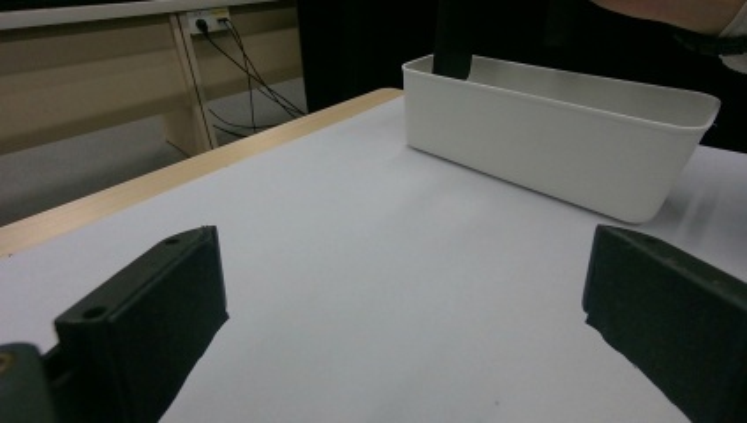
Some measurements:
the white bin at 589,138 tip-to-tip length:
10.1 inches.
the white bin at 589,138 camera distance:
12.5 inches.
